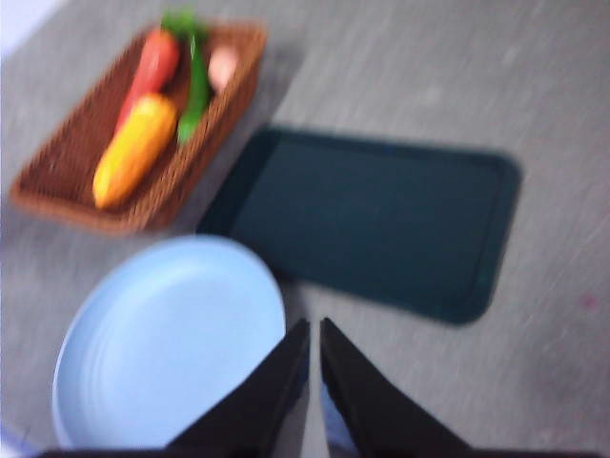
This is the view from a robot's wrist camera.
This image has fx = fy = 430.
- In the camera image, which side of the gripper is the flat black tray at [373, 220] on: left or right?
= right
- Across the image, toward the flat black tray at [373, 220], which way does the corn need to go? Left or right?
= right
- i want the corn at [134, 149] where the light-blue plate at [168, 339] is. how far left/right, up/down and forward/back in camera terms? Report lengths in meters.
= right by 0.063, down by 0.178, back by 0.085
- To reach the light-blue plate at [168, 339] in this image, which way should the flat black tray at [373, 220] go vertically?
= down
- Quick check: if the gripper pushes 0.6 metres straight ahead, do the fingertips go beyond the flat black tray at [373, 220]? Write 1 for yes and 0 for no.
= 1
